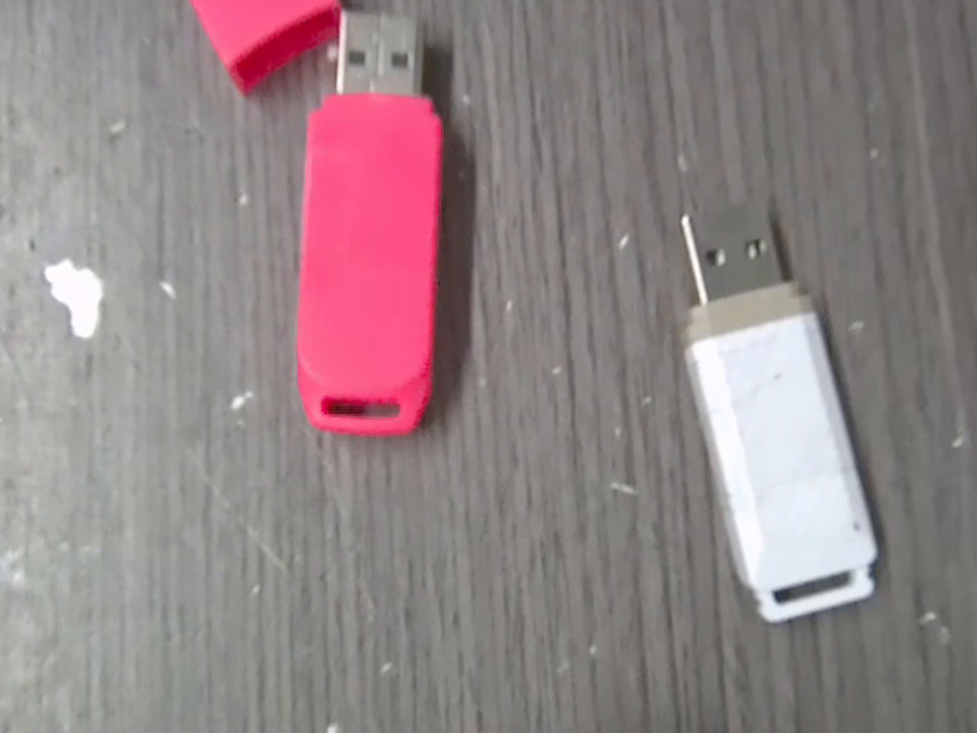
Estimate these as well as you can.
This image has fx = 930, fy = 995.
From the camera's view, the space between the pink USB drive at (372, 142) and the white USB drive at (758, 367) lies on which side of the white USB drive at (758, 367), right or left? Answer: Left.
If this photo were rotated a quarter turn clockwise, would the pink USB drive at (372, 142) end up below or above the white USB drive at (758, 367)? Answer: Above.
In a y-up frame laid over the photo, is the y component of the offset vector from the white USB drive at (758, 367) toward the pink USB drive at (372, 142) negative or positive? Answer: Positive.
